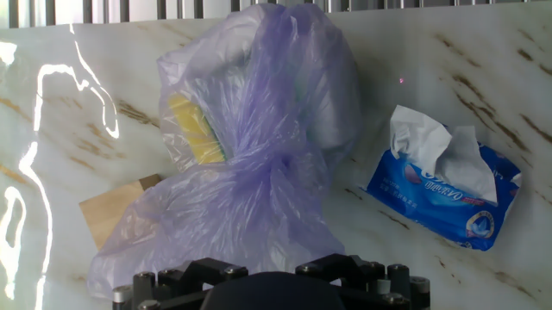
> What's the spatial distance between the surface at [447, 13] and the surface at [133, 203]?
37.1 cm
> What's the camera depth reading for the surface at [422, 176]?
37.0 cm
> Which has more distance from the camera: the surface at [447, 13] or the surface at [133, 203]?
the surface at [447, 13]
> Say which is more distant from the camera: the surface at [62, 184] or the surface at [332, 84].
the surface at [62, 184]
